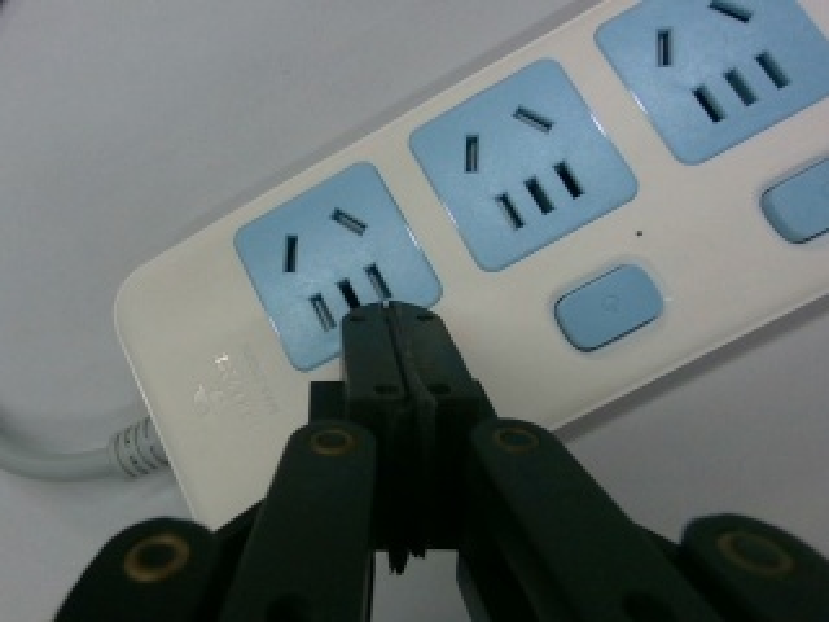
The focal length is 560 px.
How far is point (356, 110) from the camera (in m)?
0.154
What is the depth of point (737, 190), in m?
0.104
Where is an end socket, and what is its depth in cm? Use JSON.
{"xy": [338, 276], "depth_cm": 11.7}
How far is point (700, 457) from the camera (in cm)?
12.7
